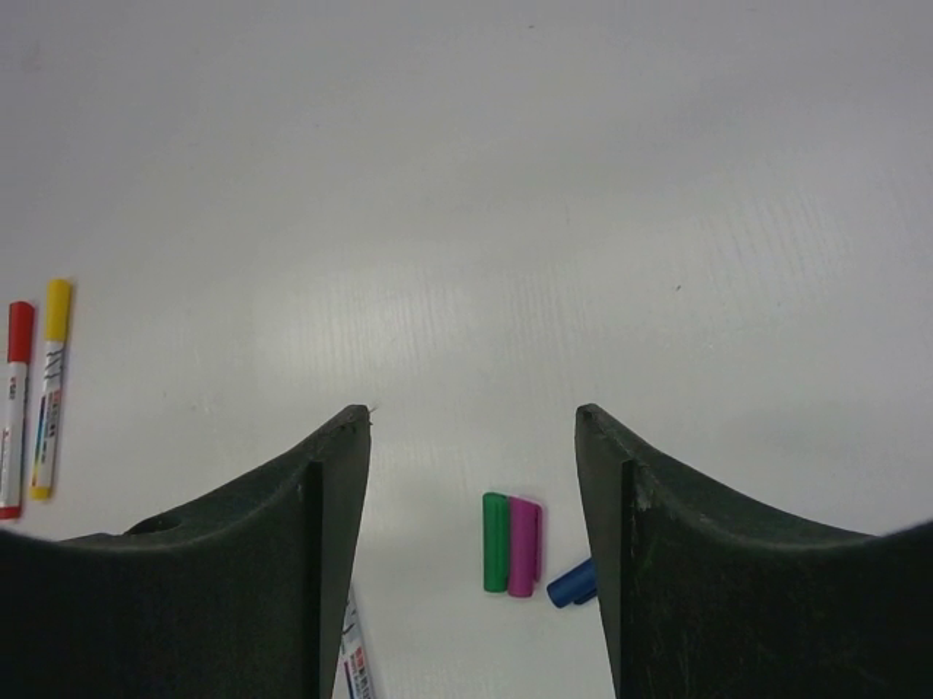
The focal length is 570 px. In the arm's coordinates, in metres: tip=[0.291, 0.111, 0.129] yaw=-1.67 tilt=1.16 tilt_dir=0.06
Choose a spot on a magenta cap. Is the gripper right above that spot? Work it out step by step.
Magenta cap: pixel (522, 513)
Going straight down, the gripper lands at: (564, 450)
Offset right in the picture ~ -0.017 m
Offset up in the picture ~ -0.027 m
Picture right, in the arm's axes = (cos(yaw), sin(yaw)) = (cos(-1.67), sin(-1.67)) = (-0.099, -0.995)
Picture up, in the arm's axes = (-sin(yaw), cos(yaw)) = (0.995, -0.099)
Move = offset right * picture right + offset up * picture up = -0.017 * (-0.099, -0.995) + (-0.027) * (0.995, -0.099) = (-0.025, 0.020) m
New position = tip + move = (0.291, 0.111) + (-0.025, 0.020) = (0.266, 0.131) m
Distance to move = sqrt((-0.025)**2 + 0.020**2) = 0.032 m
Lined up (within 0.02 m)? 0.032 >= 0.02, so no
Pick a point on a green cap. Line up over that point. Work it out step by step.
Green cap: pixel (493, 501)
Going straight down, the gripper lands at: (564, 450)
Offset right in the picture ~ -0.031 m
Offset up in the picture ~ -0.021 m
Picture right, in the arm's axes = (cos(yaw), sin(yaw)) = (cos(-1.67), sin(-1.67)) = (-0.099, -0.995)
Picture up, in the arm's axes = (-sin(yaw), cos(yaw)) = (0.995, -0.099)
Move = offset right * picture right + offset up * picture up = -0.031 * (-0.099, -0.995) + (-0.021) * (0.995, -0.099) = (-0.018, 0.033) m
New position = tip + move = (0.291, 0.111) + (-0.018, 0.033) = (0.273, 0.144) m
Distance to move = sqrt((-0.018)**2 + 0.033**2) = 0.038 m
Lined up before moving (within 0.02 m)? 0.038 >= 0.02, so no
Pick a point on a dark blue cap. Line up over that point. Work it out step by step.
Dark blue cap: pixel (575, 586)
Going straight down, the gripper lands at: (564, 450)
Offset right in the picture ~ 0.003 m
Offset up in the picture ~ -0.056 m
Picture right, in the arm's axes = (cos(yaw), sin(yaw)) = (cos(-1.67), sin(-1.67)) = (-0.099, -0.995)
Picture up, in the arm's axes = (-sin(yaw), cos(yaw)) = (0.995, -0.099)
Move = offset right * picture right + offset up * picture up = 0.003 * (-0.099, -0.995) + (-0.056) * (0.995, -0.099) = (-0.056, 0.003) m
New position = tip + move = (0.291, 0.111) + (-0.056, 0.003) = (0.235, 0.114) m
Distance to move = sqrt((-0.056)**2 + 0.003**2) = 0.056 m
Lined up before moving (within 0.02 m)? 0.056 >= 0.02, so no
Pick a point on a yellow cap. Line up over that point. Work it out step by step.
Yellow cap: pixel (60, 290)
Going straight down, the gripper lands at: (564, 450)
Offset right in the picture ~ -0.326 m
Offset up in the picture ~ 0.113 m
Picture right, in the arm's axes = (cos(yaw), sin(yaw)) = (cos(-1.67), sin(-1.67)) = (-0.099, -0.995)
Picture up, in the arm's axes = (-sin(yaw), cos(yaw)) = (0.995, -0.099)
Move = offset right * picture right + offset up * picture up = -0.326 * (-0.099, -0.995) + 0.113 * (0.995, -0.099) = (0.145, 0.313) m
New position = tip + move = (0.291, 0.111) + (0.145, 0.313) = (0.436, 0.424) m
Distance to move = sqrt(0.145**2 + 0.313**2) = 0.345 m
Lined up before moving (within 0.02 m)? 0.345 >= 0.02, so no
